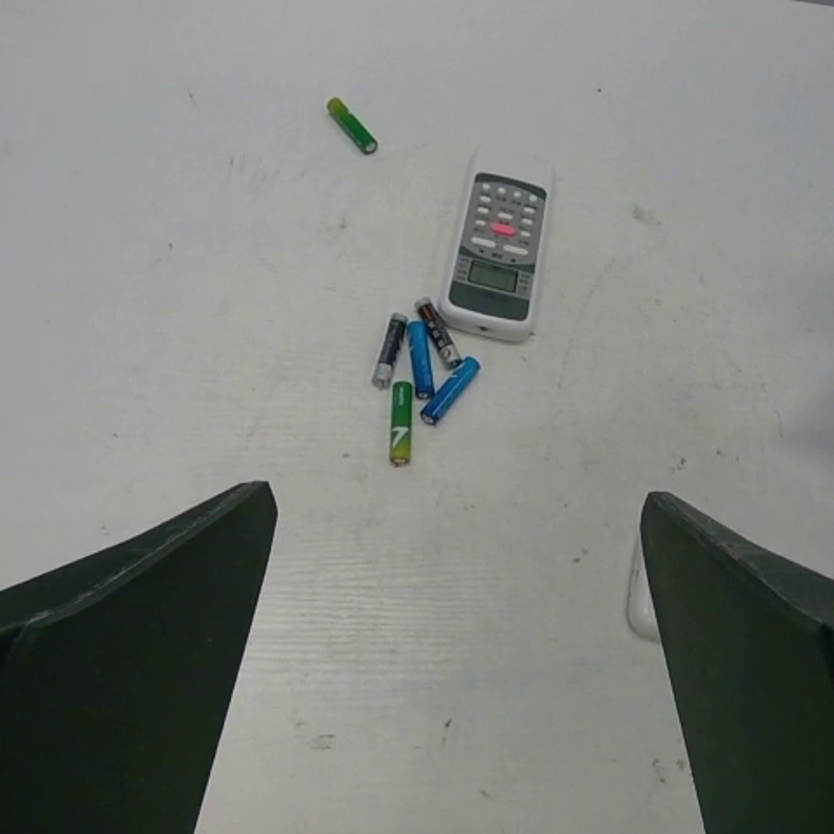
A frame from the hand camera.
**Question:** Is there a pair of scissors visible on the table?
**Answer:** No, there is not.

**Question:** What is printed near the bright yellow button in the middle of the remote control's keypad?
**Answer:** The brightly coloured button on the remote control is pinkish red, not yellow.

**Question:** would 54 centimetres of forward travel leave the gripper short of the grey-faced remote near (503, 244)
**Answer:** no

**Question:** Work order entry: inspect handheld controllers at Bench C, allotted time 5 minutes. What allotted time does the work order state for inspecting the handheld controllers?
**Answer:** 5 minutes

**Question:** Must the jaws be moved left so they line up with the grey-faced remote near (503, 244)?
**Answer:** no

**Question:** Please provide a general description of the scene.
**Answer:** Several small batteries and a white remote control with a small display lie on a pale, slightly marked surface. Two dark gripper fingers extend into the view from the lower corners. Part of another white object is visible behind the finger on the right.

